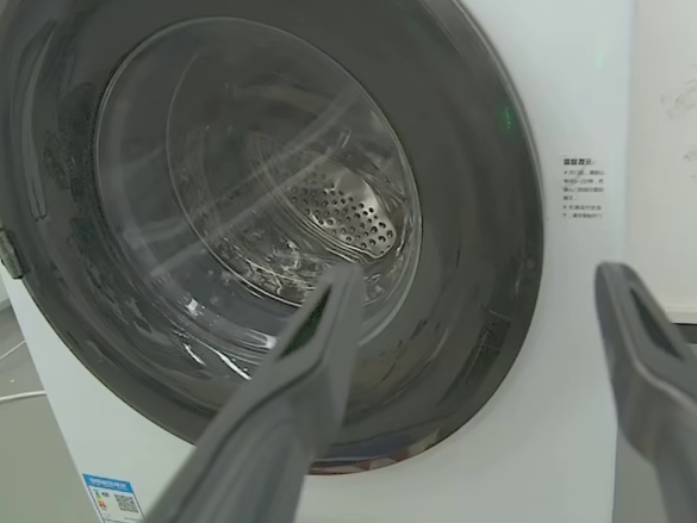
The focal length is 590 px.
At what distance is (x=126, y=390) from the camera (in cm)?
62.5

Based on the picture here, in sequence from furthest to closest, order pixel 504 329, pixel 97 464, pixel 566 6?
pixel 97 464
pixel 504 329
pixel 566 6

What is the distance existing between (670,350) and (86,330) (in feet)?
1.998

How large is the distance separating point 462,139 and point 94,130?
0.340 m

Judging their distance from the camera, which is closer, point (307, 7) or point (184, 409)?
point (307, 7)

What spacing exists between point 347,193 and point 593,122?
22.6 centimetres

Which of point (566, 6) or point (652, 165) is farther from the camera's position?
point (652, 165)

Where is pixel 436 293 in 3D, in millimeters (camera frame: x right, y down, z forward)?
(69, 25, 458)

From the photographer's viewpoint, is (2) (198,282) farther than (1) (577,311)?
Yes

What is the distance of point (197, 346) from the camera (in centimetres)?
60.7

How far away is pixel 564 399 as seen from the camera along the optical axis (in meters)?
0.482

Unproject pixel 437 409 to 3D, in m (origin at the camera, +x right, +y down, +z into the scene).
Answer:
(0.073, 0.120, 0.479)

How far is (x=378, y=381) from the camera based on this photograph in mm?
511

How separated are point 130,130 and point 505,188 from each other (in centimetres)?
35.9

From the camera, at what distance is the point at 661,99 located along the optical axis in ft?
2.889

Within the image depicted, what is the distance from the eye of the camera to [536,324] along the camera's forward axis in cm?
46.2

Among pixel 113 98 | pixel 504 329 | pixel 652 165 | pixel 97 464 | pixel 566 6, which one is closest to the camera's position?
pixel 566 6

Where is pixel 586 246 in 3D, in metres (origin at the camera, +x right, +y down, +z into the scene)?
(0.178, -0.012, 0.419)

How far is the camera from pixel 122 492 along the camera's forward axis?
0.752 meters

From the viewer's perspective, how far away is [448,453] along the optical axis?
0.552 m

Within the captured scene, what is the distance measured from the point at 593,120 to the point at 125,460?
2.048 feet

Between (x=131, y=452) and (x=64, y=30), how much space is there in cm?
44.7

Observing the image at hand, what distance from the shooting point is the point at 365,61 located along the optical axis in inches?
16.02
